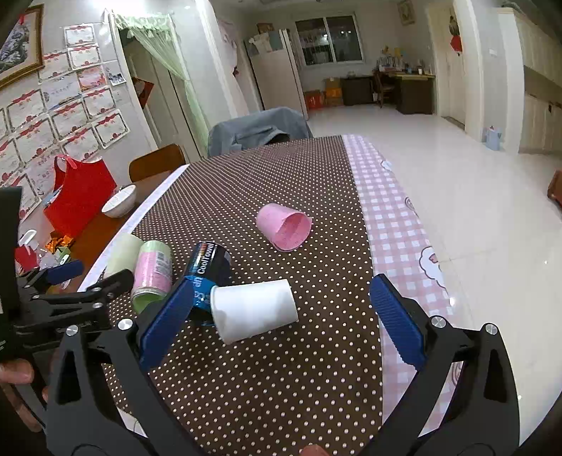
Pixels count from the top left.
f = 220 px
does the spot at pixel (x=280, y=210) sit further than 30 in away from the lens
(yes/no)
no
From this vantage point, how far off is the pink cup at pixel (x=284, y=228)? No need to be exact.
13 in
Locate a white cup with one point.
(x=253, y=309)
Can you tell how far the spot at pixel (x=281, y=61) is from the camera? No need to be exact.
112 in
